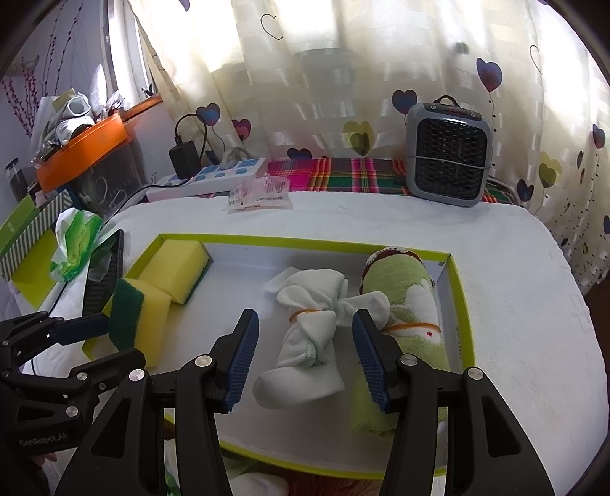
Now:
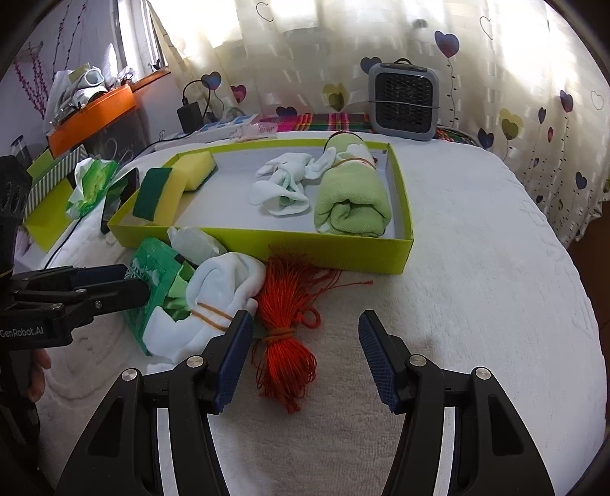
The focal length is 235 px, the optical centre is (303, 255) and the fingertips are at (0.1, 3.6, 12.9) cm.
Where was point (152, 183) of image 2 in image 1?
[124, 310]
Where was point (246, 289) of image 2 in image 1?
out of view
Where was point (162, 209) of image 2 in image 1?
[144, 337]
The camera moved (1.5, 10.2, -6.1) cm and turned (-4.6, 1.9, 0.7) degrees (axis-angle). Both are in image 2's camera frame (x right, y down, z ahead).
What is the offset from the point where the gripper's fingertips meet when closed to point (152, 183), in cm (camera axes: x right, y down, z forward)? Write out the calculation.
Match in image 1: (124, 310)
Lens distortion: too large to triangulate
Depth ≈ 19.1 cm
Right of the camera ≈ -15.1 cm
Down from the camera ≈ -7.2 cm
From the fingertips = (right, down, depth) - fingertips = (-15.1, -7.2, 19.1) - (0.1, 3.6, 12.9) = (-15.2, -10.8, 6.2) cm
Between the fingers? no
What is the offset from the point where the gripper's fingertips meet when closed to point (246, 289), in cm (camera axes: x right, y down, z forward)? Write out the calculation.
Match in image 1: out of view, so can't triangulate
Depth ≈ 12.6 cm
Right of the camera = (x - centre x) × depth / focal length = (246 - 303) × 12.6 / 235 = -3.1 cm
Down from the camera = (y - centre y) × depth / focal length = (289 - 255) × 12.6 / 235 = 1.8 cm
From the fingertips = (right, down, depth) - fingertips = (-3.1, 1.8, 12.6) - (0.1, 3.6, 12.9) = (-3.2, -1.8, -0.3) cm
Between the fingers? no
